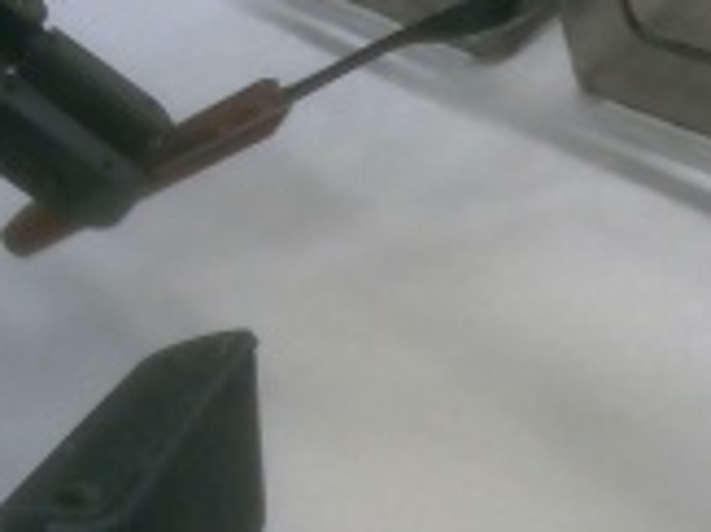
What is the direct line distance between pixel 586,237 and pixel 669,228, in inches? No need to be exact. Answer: About 1 in
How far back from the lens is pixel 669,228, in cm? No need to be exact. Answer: About 25 cm
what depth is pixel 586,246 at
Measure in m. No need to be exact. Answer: About 0.26 m
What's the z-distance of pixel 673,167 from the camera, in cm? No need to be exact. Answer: About 27 cm
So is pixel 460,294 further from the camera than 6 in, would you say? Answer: Yes
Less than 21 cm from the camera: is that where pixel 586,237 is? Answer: No
